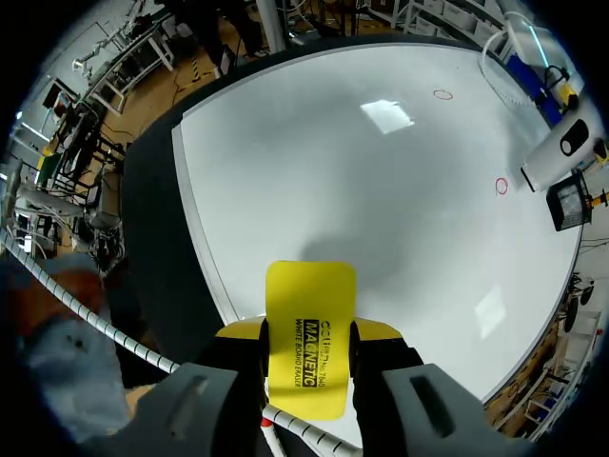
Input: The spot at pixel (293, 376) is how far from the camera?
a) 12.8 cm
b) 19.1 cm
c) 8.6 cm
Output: c) 8.6 cm
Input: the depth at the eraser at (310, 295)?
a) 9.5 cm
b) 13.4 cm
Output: a) 9.5 cm
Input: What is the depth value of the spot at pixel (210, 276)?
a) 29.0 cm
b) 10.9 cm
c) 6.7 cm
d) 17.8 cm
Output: d) 17.8 cm
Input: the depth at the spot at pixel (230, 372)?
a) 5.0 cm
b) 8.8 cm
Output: a) 5.0 cm
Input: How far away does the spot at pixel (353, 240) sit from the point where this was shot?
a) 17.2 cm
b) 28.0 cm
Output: a) 17.2 cm
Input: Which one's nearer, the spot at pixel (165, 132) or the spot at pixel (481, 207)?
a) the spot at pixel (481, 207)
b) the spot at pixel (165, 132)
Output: a) the spot at pixel (481, 207)
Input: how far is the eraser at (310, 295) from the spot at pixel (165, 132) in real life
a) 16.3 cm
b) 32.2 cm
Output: b) 32.2 cm
